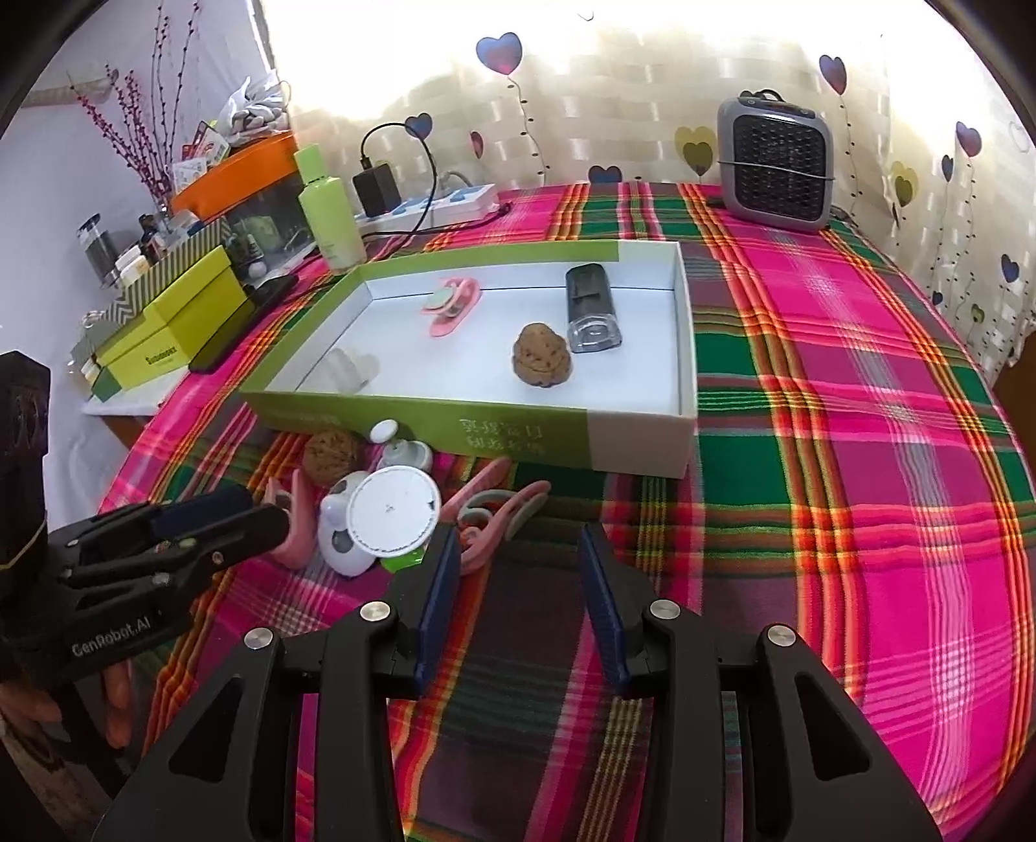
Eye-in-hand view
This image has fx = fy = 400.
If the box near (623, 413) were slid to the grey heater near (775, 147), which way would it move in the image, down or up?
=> Up.
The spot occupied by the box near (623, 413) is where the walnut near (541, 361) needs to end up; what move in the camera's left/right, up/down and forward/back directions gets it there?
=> 2.4 cm to the right, 2.6 cm down, 5.0 cm back.
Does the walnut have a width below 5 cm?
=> Yes.
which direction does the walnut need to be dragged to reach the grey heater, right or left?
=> Right.
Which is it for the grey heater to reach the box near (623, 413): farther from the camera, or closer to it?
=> Closer.
